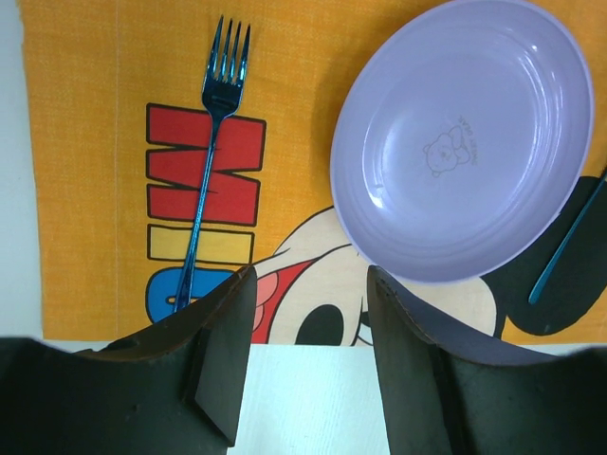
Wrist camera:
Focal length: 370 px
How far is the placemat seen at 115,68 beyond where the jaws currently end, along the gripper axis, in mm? 127mm
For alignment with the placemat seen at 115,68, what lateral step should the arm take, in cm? Left 11.5cm
